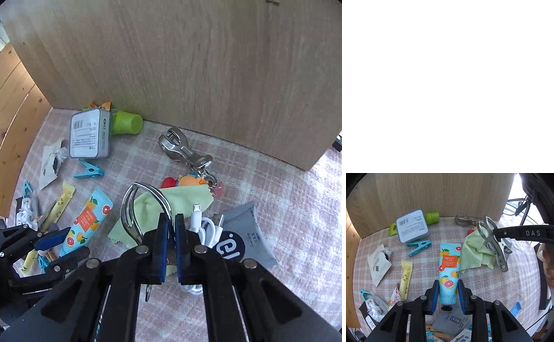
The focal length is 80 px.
Looking at pixel <419, 251> and pixel <436, 282>, what sits nearer the lens is pixel <436, 282>.
Looking at pixel <406, 278> and pixel <459, 224>, what sits nearer the lens is pixel <406, 278>.
Looking at pixel <419, 201> and pixel <390, 297>, what sits nearer the lens is pixel <390, 297>.
